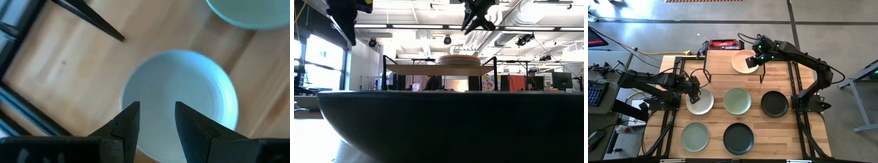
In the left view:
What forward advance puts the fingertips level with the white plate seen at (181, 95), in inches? Around 6.0 in forward.
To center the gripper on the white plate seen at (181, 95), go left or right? Right, that's it.
